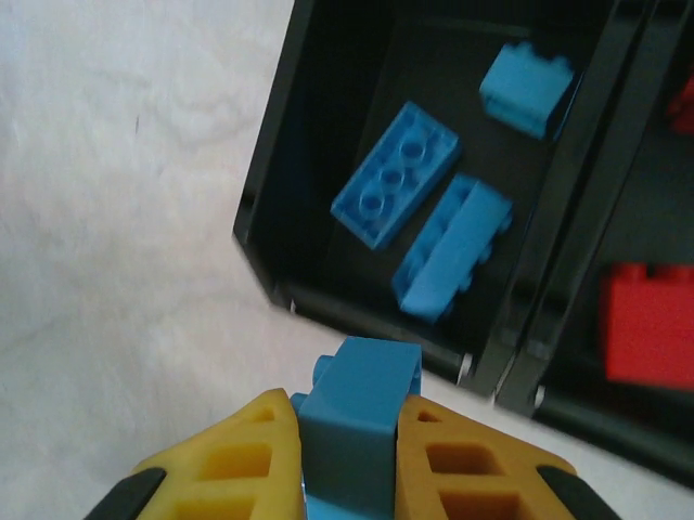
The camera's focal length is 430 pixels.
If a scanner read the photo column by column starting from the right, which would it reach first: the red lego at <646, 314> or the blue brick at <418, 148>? The red lego.
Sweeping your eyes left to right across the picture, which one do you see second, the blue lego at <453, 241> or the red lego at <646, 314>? The red lego.
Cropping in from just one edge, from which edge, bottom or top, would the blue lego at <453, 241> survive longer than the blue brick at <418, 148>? Top.
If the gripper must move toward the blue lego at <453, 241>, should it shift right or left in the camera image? Right.
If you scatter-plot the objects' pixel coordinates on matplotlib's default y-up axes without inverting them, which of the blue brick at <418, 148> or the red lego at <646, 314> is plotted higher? The red lego.
